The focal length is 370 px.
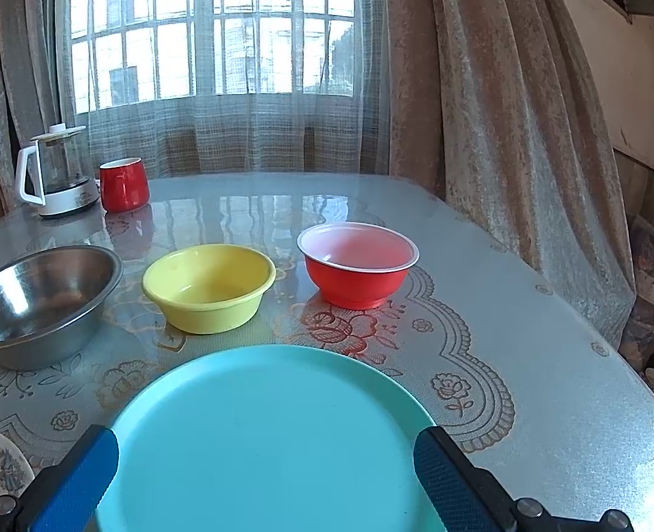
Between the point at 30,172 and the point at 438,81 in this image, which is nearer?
the point at 30,172

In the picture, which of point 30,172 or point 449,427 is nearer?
point 449,427

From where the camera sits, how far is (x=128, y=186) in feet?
1.84

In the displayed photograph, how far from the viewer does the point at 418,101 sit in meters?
0.95

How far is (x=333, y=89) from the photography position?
1.07 m

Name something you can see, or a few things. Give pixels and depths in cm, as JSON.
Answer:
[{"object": "teal plate", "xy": [273, 495], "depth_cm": 17.0}]

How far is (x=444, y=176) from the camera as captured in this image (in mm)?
1043

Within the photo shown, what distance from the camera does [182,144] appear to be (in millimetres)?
1058

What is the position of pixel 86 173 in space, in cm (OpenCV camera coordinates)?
(-48.2, -21.0, 63.0)

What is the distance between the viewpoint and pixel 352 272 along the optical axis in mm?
308

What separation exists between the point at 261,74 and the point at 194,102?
0.22 m

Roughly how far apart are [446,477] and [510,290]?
1.281ft

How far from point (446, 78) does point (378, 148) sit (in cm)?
31.9

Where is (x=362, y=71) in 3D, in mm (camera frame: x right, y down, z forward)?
(132, -609, 1042)

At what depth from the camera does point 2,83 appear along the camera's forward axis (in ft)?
2.21

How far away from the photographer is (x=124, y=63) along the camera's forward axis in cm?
101.5

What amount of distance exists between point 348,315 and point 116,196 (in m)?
0.47

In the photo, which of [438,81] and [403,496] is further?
[438,81]
